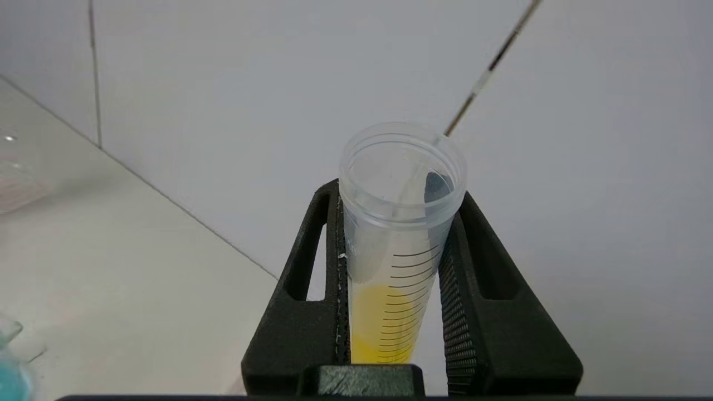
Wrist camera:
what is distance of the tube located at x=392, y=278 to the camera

around 10.9 centimetres

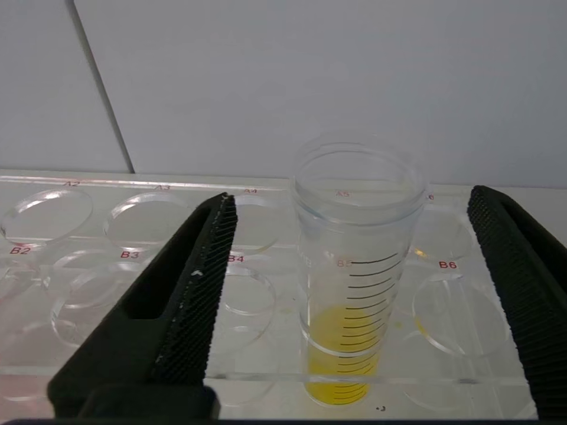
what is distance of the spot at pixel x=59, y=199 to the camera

around 27.0 centimetres

